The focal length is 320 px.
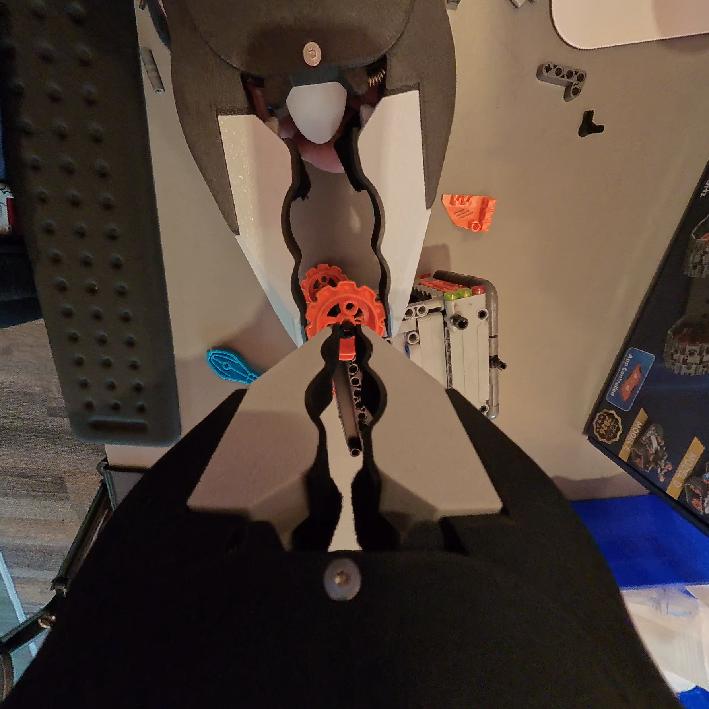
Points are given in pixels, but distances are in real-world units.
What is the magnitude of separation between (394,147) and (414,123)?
1.1 cm

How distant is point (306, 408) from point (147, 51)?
292mm

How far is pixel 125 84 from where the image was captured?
0.717 ft

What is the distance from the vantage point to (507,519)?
0.062 meters

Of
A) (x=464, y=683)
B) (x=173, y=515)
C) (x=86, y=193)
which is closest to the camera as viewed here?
(x=464, y=683)

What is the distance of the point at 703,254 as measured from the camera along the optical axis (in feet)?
0.803

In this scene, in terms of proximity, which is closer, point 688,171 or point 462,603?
point 462,603

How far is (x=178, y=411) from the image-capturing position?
0.313 m

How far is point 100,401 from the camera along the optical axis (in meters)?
0.287

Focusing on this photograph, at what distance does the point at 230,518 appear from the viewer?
61 mm

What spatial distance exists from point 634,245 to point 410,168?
10.04 inches

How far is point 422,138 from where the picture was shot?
124 millimetres

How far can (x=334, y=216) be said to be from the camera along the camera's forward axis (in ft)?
0.857

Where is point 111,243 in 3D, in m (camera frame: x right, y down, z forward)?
(-0.190, -0.086, 0.245)

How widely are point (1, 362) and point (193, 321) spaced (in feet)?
5.675

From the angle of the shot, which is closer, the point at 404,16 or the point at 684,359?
the point at 404,16

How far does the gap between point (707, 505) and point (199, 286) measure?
0.410m

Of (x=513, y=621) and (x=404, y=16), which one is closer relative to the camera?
(x=513, y=621)

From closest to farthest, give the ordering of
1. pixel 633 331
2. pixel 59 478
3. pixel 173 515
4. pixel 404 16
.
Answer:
pixel 173 515, pixel 404 16, pixel 633 331, pixel 59 478

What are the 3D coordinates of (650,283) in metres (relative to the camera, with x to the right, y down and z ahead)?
(0.253, -0.061, 0.283)

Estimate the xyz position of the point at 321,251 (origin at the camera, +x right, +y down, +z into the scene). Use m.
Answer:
(-0.028, -0.086, 0.269)

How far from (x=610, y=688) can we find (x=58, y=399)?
1.928 metres

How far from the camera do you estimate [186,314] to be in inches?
11.18
